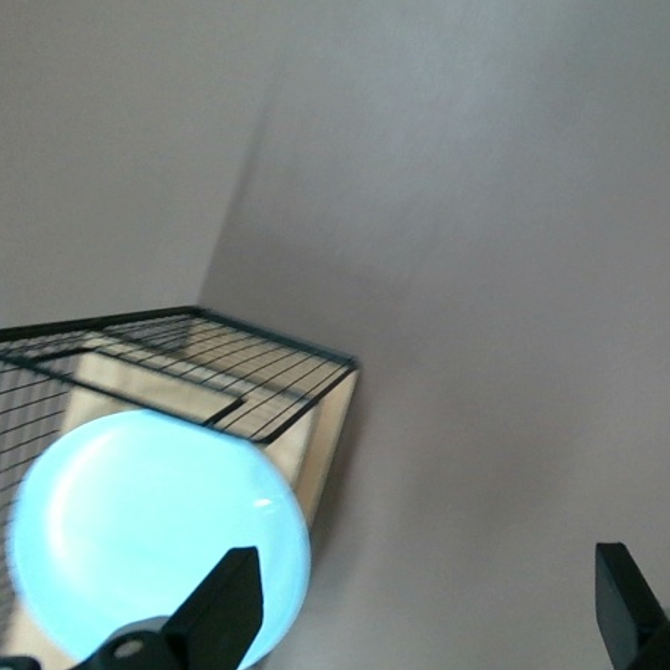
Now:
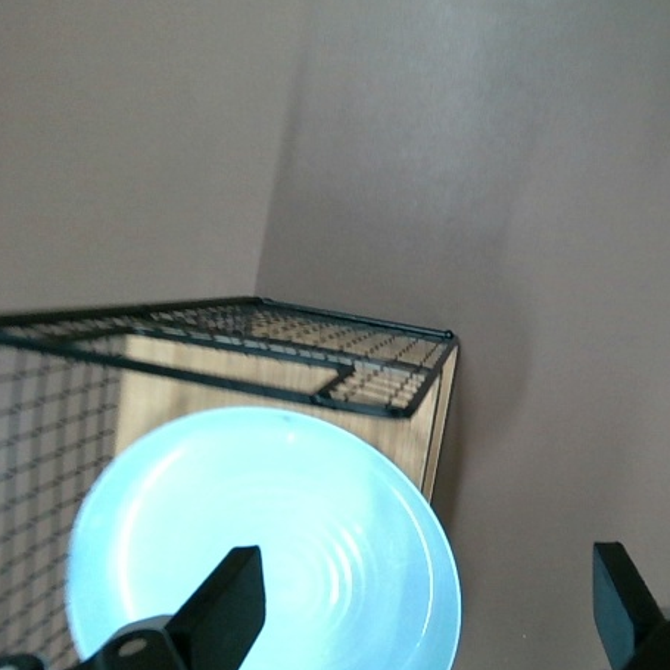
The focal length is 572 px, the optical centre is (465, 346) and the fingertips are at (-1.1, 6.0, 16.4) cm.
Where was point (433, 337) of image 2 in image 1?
[339, 361]
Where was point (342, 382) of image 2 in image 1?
[232, 410]
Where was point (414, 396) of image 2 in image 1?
[278, 429]
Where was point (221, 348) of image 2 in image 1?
[155, 370]
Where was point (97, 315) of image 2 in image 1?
[61, 329]
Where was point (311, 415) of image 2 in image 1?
[204, 432]
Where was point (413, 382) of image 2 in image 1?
[287, 412]
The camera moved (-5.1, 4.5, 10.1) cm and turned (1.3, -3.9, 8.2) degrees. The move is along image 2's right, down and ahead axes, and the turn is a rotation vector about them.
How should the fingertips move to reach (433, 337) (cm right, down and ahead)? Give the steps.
Match in image 1: (339, 361)
Lens distortion: small
Corrected for the turn = (339, 361) rotated by (-1.3, 3.9, -8.2) degrees = (383, 389)
Shift in y = 389 - 337 = 52 px
Pixels from centre = 389 - 346 = 43 px
Depth = (focal length × move down - pixels from centre × move ahead) / shift = (572 × 4.5 - 43 × 10.1) / 52 = (2574 - 434.3) / 52 = 2139.7 / 52 = 41.1 cm
Right of the camera = (x - centre x) × depth / focal length = (433 - 465) × 41.1 / 572 = -2.3 cm
Down from the camera = (y - centre y) × depth / focal length = (337 - 346) × 41.1 / 572 = -0.6 cm
From the fingertips = (right, down, depth) - fingertips = (-2.3, -0.6, 41.1) - (-1.1, 6.0, 16.4) = (-1.2, -6.6, 24.7) cm
Between the fingers? no
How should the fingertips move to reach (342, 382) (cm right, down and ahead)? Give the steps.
Match in image 1: (232, 410)
Lens distortion: small
Corrected for the turn = (232, 410) rotated by (-1.3, 3.9, -8.2) degrees = (287, 451)
Shift in y = 451 - 382 = 69 px
Pixels from centre = 451 - 346 = 105 px
Depth = (focal length × move down - pixels from centre × move ahead) / shift = (572 × 4.5 - 105 × 10.1) / 69 = (2574 - 1060.5) / 69 = 1513.5 / 69 = 21.9 cm
Right of the camera = (x - centre x) × depth / focal length = (342 - 465) × 21.9 / 572 = -4.7 cm
Down from the camera = (y - centre y) × depth / focal length = (382 - 346) × 21.9 / 572 = 1.4 cm
From the fingertips = (right, down, depth) - fingertips = (-4.7, 1.4, 21.9) - (-1.1, 6.0, 16.4) = (-3.6, -4.6, 5.5) cm
Between the fingers? no
